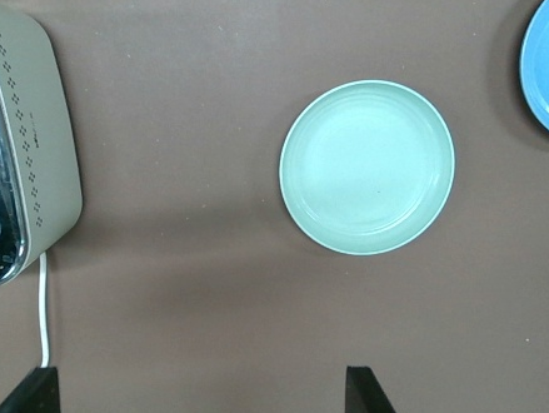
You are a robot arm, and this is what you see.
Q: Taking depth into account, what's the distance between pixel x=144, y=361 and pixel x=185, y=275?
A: Somewhere around 0.125 metres.
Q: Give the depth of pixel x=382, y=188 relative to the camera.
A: I'd say 0.578 metres.
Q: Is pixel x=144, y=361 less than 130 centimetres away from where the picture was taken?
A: Yes
